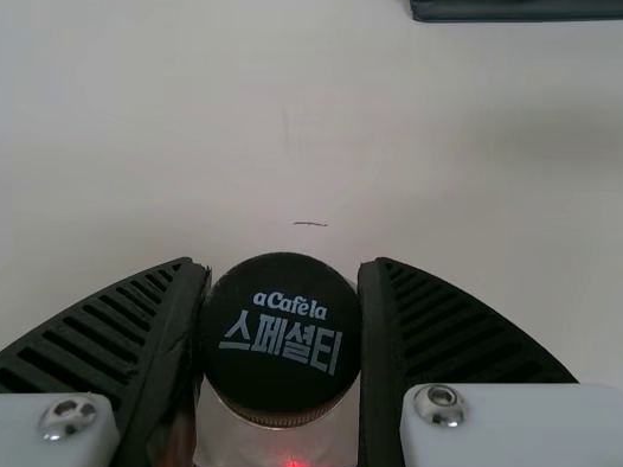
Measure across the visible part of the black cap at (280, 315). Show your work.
Actual size ≈ 4.0 cm
Endpoints: (280, 253), (280, 426)
Size in the image = 426 - 253 = 173 px
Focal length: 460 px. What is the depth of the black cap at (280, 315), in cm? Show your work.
Depth = focal length * actual size / size in the image = 460 * 4.0 / 173 = 10.6 cm
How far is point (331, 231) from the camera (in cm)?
31.9
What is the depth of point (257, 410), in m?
0.099
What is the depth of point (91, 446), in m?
0.062
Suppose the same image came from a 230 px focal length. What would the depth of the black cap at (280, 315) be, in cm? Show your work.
Depth = focal length * actual size / size in the image = 230 * 4.0 / 173 = 5.3 cm
